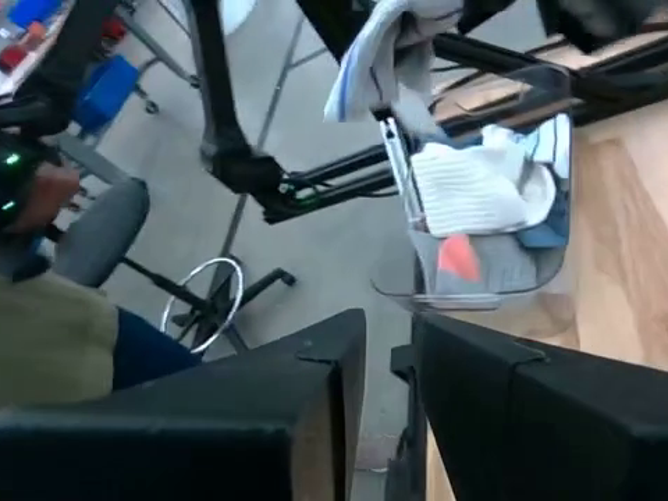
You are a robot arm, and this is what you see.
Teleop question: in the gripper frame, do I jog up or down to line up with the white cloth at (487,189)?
You'd move down.
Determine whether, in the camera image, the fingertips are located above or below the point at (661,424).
In the camera image, the fingertips are above the point at (661,424).
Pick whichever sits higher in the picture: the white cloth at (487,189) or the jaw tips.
In the picture, the white cloth at (487,189) appears higher than the jaw tips.
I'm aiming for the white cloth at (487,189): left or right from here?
The white cloth at (487,189)? right.
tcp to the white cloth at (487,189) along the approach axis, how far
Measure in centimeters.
Around 30.8 centimeters to go.
